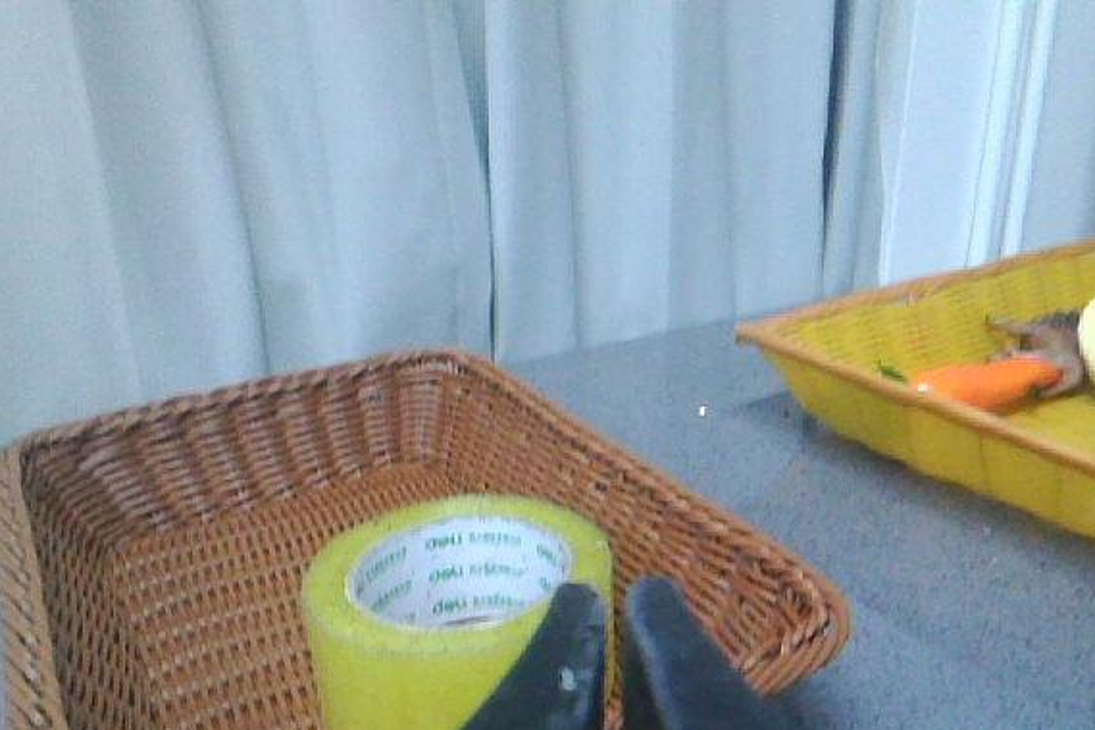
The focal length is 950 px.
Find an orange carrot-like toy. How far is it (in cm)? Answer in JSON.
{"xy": [1001, 384], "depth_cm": 58.5}
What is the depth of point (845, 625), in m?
0.307
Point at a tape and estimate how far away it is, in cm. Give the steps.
Location: (428, 598)
Edges: (319, 701), (552, 505)
Span in pixels = sqrt((552 - 319)**2 + (701 - 505)**2) = 304 px
True span ~ 11.2 cm
Distance = focal length * true span / span in pixels = 950 * 11.2 / 304 = 35.0 cm
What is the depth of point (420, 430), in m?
0.544
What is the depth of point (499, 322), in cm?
72.1
